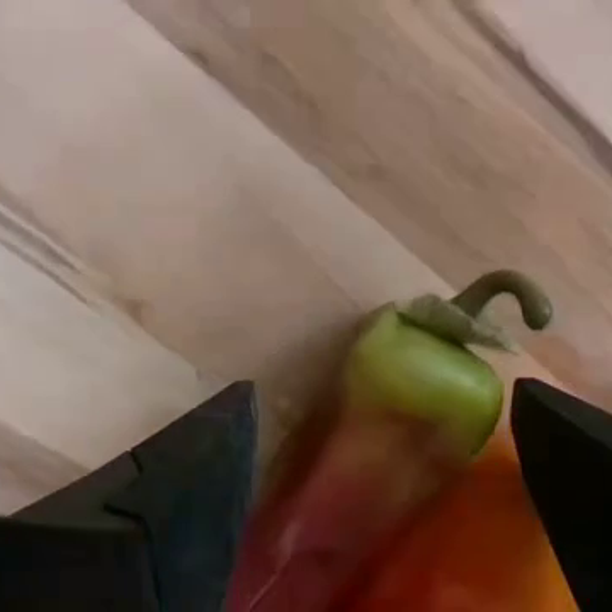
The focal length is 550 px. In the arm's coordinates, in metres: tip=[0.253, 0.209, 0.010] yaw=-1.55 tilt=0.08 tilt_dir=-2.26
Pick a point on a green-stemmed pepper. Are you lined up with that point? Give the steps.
Green-stemmed pepper: at (403, 408)
Spot straight below the gripper: (397, 400)
Gap right in the picture ≈ -0.001 m
Gap up in the picture ≈ 0.003 m
Picture right, in the arm's axes = (cos(yaw), sin(yaw)) = (cos(-1.55), sin(-1.55)) = (0.021, -1.000)
Picture up, in the arm's axes = (-sin(yaw), cos(yaw)) = (1.000, 0.021)
Move = gap right × picture right + gap up × picture up = -0.001 × (0.021, -1.000) + 0.003 × (1.000, 0.021) = (0.003, 0.001) m
Goal = tip + move = (0.253, 0.209) + (0.003, 0.001) = (0.256, 0.210) m
Distance to move = √(0.003² + 0.001²) = 0.003 m
Lined up (within 0.02 m)? 0.003 < 0.02, so yes
